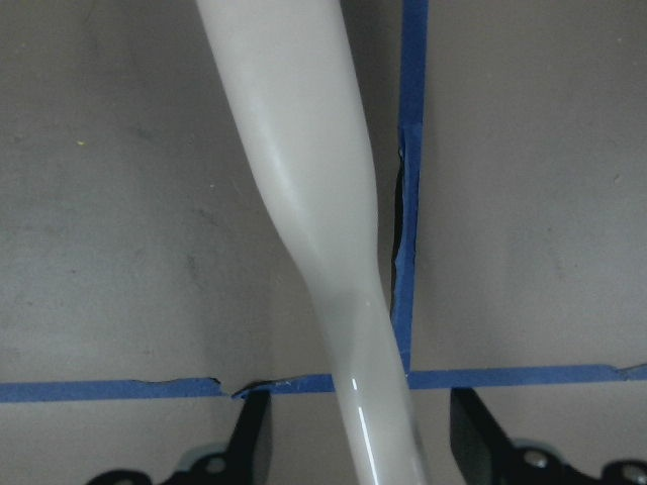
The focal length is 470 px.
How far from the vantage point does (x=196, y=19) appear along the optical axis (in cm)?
17.7

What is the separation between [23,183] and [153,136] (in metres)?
0.056

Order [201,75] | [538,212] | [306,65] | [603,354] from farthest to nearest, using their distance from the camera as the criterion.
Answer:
[603,354] > [538,212] > [201,75] > [306,65]

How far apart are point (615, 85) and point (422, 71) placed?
83 mm

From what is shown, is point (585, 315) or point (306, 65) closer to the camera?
point (306, 65)

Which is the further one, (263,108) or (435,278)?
(435,278)

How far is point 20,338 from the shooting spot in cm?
20.6

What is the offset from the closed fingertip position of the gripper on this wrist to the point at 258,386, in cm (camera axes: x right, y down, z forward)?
(-4.4, 0.9, 6.0)

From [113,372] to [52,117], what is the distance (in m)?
0.113

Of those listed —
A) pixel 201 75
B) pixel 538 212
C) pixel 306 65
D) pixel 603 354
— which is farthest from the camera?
pixel 603 354

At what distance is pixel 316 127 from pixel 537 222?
4.78 inches

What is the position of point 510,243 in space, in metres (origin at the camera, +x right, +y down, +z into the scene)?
(0.081, 0.002, 0.209)

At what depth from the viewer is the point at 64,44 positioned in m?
0.176

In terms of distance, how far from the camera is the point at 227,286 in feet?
0.675

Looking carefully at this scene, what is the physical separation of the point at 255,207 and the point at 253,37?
8.0cm

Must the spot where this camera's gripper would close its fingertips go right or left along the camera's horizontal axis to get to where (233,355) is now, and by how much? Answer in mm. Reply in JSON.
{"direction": "left", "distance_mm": 55}

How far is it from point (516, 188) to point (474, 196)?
0.061 feet

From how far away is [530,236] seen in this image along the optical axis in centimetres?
20.9

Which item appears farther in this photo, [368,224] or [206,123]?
[206,123]

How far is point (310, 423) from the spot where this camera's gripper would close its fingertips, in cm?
7.7

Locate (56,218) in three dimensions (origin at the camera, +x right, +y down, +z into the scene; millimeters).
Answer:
(-113, -9, 193)

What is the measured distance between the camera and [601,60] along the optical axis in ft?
0.626

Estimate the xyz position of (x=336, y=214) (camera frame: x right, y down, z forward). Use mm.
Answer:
(2, -8, 144)

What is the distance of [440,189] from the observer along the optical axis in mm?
200

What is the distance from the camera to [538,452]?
0.109m

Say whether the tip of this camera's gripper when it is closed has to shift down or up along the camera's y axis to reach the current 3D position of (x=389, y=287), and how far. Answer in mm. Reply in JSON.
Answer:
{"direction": "up", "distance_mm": 38}

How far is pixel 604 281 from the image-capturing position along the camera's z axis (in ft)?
0.714
